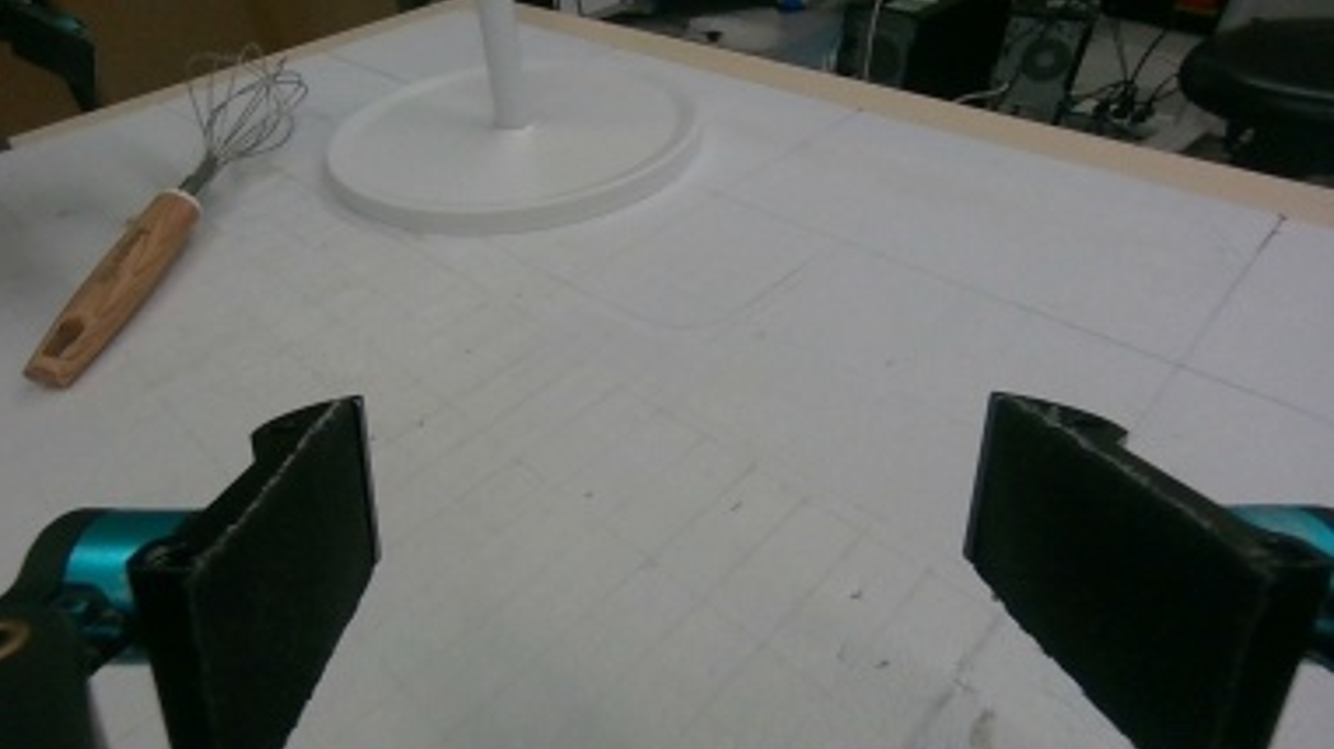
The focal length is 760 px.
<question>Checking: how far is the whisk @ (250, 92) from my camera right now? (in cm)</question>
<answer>54.1 centimeters</answer>
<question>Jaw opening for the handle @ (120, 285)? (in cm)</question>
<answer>2.4 centimeters</answer>
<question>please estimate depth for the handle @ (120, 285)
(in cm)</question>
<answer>32.5 centimeters</answer>
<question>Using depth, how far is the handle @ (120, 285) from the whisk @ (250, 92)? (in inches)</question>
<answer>11.0 inches</answer>
